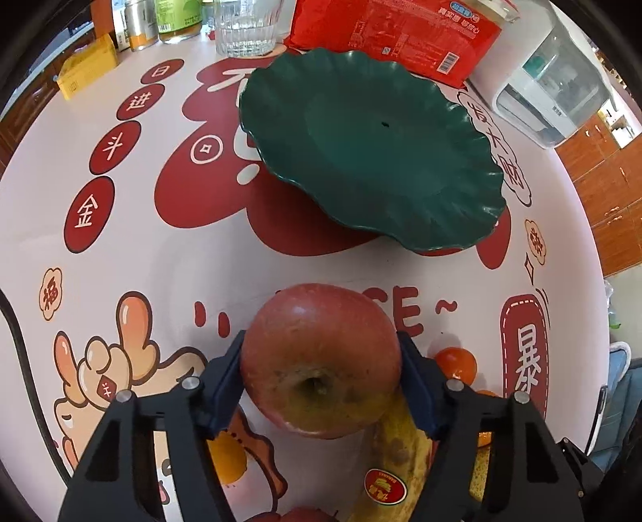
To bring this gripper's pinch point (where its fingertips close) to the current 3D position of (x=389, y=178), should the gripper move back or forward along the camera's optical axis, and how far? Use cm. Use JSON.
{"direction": "forward", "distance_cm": 3.3}

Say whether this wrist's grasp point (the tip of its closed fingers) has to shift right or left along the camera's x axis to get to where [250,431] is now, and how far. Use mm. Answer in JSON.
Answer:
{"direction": "left", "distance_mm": 37}

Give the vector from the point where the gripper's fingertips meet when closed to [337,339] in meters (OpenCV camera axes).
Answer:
(0.006, -0.013, -0.053)

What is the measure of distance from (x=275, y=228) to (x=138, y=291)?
0.092 metres

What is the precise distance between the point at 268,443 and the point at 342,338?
8.5 centimetres

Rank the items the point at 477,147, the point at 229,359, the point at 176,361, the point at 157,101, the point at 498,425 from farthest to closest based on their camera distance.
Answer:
the point at 477,147, the point at 157,101, the point at 176,361, the point at 229,359, the point at 498,425

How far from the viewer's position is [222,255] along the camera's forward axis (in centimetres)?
13.2

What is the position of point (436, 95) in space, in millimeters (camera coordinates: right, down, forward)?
(131, -198, 201)

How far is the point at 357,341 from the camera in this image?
0.079 metres

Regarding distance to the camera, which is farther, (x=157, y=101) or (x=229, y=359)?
(x=157, y=101)

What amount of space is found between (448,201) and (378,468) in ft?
0.607

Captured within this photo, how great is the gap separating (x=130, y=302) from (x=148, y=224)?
51 mm

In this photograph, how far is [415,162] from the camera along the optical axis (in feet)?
0.576

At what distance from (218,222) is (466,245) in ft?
0.514

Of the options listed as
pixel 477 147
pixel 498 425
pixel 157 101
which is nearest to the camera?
pixel 498 425

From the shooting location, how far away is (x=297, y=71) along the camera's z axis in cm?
16.9

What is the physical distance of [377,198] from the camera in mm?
152

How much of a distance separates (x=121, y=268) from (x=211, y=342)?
7.6 cm

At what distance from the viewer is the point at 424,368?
0.273 feet

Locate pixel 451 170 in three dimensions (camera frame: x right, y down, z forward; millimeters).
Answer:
(117, -91, 184)

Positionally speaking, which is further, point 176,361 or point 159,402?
point 176,361

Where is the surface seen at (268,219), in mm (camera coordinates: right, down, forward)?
(-30, -32, 144)

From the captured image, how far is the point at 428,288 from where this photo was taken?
0.502 ft

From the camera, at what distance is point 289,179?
0.122 m

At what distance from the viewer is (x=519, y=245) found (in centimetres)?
19.2

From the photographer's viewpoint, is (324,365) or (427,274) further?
(427,274)

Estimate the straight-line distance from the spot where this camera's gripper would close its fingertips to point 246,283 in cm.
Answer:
4.9
